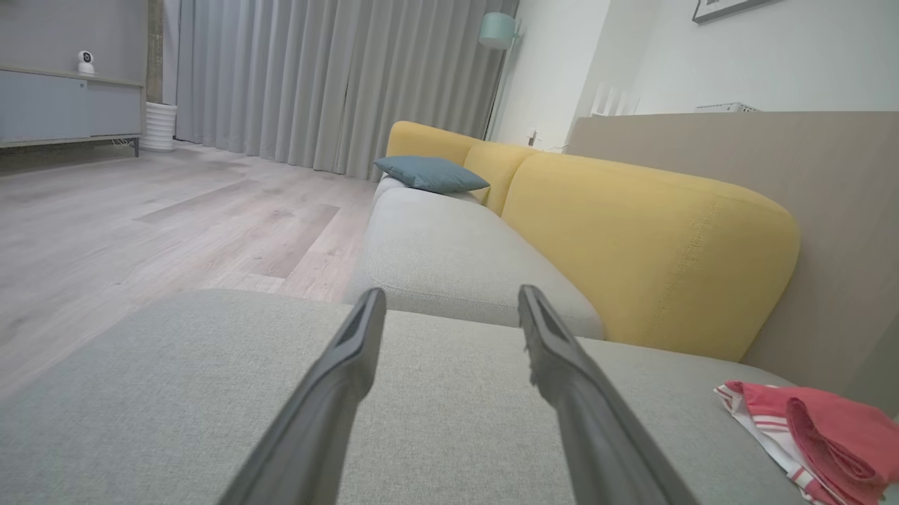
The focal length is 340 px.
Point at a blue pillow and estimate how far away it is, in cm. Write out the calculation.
Position in the image: (430, 174)
Opposite edges: (376, 165), (489, 183)
Span in the image = √((489 - 376)² + (183 - 165)²) = 114 px
Real span ≈ 63.1 cm
Depth = focal length × real span / span in the image = 340 × 63.1 / 114 = 188.2 cm
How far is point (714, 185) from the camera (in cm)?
69.9
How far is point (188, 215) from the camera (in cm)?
159.0
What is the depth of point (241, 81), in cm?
319.7
